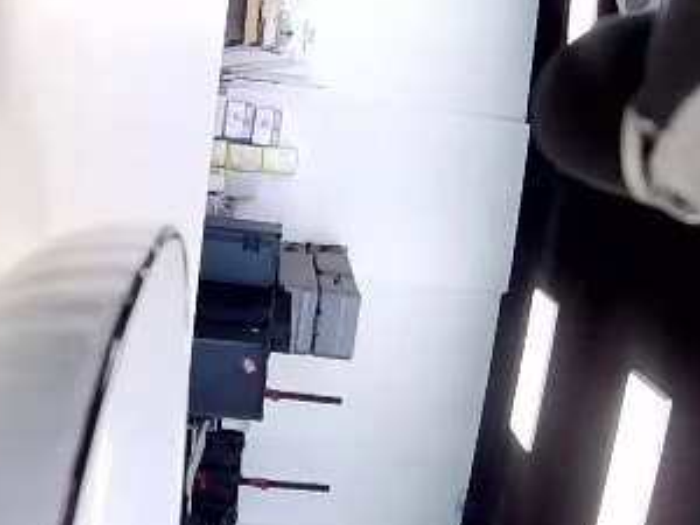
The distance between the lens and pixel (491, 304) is 4.01 meters.
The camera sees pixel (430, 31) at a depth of 3.76 meters.
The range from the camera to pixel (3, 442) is 0.08 meters.
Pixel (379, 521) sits 4.08 meters from the camera.
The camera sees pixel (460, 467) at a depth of 4.11 meters.
